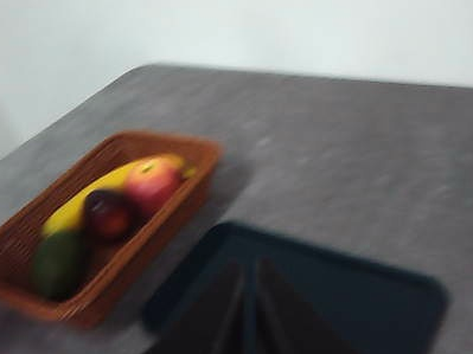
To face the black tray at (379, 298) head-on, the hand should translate 0.123 meters right and 0.236 meters down.
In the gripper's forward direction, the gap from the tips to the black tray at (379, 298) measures 0.306 meters.
